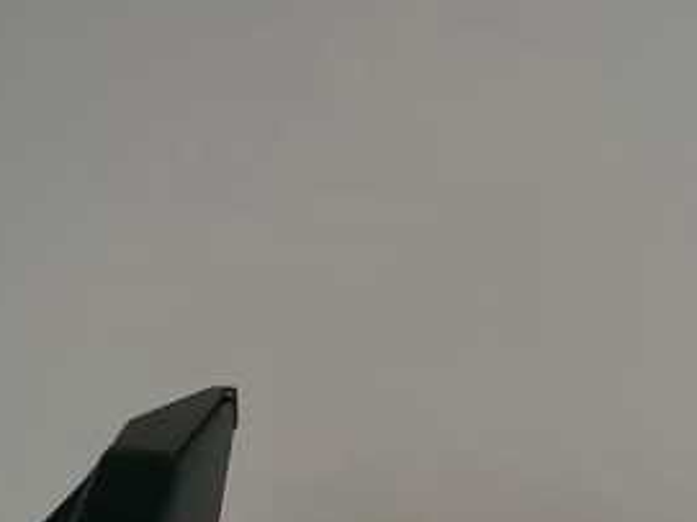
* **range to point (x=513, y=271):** 15 in
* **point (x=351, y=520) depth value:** 13 in
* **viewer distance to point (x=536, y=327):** 14 in
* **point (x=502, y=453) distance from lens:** 13 in
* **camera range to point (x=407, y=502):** 13 in
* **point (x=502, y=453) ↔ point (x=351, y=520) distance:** 2 in
